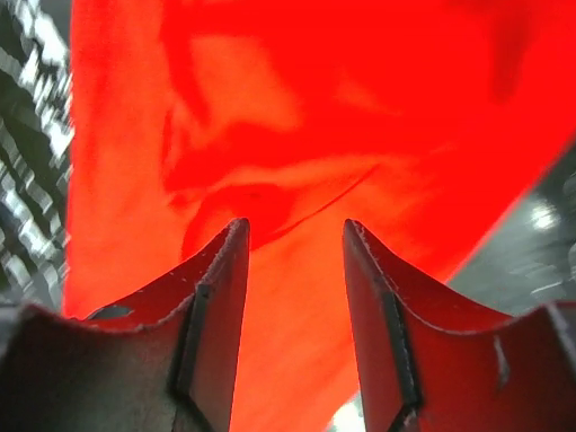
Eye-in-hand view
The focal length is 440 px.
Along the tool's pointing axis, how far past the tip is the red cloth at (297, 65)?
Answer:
roughly 9.9 centimeters
